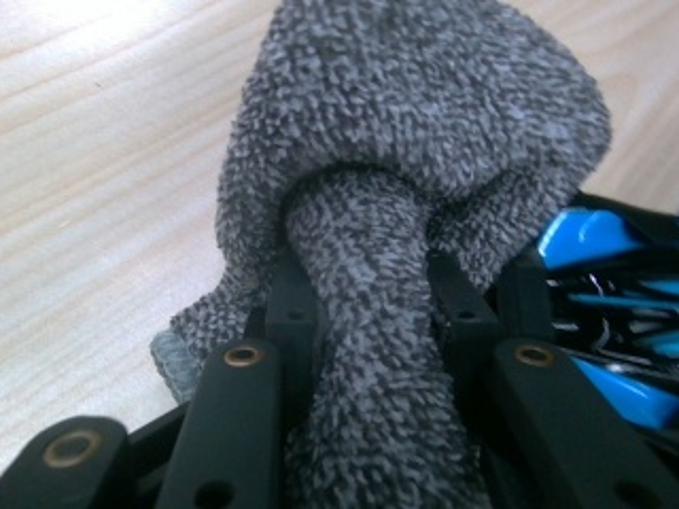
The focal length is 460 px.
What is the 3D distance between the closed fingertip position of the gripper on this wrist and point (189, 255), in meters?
0.05

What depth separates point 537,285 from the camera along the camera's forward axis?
0.09 meters

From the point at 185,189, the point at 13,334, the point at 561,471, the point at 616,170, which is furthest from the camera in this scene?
the point at 616,170

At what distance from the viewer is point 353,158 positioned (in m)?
0.08

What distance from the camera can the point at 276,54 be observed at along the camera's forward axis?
0.08 m

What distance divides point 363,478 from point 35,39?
15.9 cm

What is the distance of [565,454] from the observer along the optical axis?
51 mm

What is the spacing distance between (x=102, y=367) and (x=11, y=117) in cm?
8.0

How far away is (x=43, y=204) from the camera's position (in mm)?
122

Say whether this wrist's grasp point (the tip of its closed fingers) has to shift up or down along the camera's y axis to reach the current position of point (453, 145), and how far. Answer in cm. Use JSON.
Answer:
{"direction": "up", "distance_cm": 2.7}

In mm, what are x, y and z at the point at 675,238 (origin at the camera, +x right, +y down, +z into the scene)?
(85, -4, 120)

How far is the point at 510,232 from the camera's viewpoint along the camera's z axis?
0.309ft

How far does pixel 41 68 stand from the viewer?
13.7cm

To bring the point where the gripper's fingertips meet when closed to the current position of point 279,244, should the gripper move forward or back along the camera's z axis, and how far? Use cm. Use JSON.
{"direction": "back", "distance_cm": 2.0}

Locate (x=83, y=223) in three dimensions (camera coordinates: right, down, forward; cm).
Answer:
(-7.0, -0.8, 12.3)

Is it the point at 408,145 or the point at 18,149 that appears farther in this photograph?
the point at 18,149

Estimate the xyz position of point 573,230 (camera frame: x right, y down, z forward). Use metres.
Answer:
(0.053, -0.005, 0.106)

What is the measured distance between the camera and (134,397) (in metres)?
0.11

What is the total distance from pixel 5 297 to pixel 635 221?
0.16 metres

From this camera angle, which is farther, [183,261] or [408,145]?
[183,261]

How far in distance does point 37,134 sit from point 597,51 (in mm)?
204

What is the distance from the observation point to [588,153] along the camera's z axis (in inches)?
3.71

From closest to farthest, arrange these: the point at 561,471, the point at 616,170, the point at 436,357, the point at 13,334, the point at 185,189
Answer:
the point at 561,471, the point at 436,357, the point at 13,334, the point at 185,189, the point at 616,170

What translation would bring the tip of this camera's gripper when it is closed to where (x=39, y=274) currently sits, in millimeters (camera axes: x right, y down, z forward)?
(-83, -2, 2)

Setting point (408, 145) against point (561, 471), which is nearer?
point (561, 471)

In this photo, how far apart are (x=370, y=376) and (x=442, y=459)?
0.01 metres

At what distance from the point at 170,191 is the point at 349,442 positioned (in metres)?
0.09
